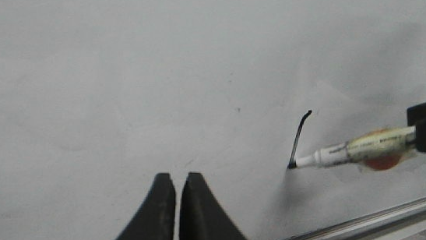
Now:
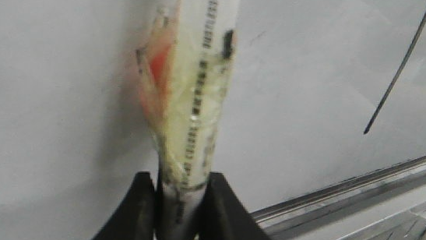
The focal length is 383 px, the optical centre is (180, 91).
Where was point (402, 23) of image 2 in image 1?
[279, 147]
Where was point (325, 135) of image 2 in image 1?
[243, 216]
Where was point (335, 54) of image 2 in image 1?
[237, 169]
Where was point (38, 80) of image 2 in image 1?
[73, 201]
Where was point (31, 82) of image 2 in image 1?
[70, 202]
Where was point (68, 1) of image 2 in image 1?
[89, 166]
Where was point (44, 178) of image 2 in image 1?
out of view
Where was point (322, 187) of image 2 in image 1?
out of view
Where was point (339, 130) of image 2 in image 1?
[253, 212]
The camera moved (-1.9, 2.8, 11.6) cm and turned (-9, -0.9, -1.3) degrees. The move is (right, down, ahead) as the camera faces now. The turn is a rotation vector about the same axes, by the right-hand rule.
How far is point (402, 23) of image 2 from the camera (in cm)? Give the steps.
Same point in image 1: (279, 147)
Lens distortion: small
With the camera's turn undone = (279, 147) rotated by (9, 0.9, 1.3) degrees = (284, 89)
Shift in x = 284 - 402 = -118 px
Pixels from centre = 284 - 180 = 104 px
Depth = (focal length * move right - pixels from centre * move ahead) / shift = (383 * (-1.9) - 104 * 11.6) / (-118) = (-727.7 - 1206.4) / (-118) = -1934.1 / (-118) = 16.4 cm
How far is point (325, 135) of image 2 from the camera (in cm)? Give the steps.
Same point in image 1: (243, 216)
Lens distortion: small
With the camera's turn undone = (243, 216) rotated by (9, 0.9, 1.3) degrees = (245, 154)
Shift in x = 245 - 325 = -80 px
Pixels from centre = 245 - 180 = 65 px
Depth = (focal length * move right - pixels from centre * move ahead) / shift = (383 * (-1.9) - 65 * 11.6) / (-80) = (-727.7 - 754) / (-80) = -1481.7 / (-80) = 18.5 cm
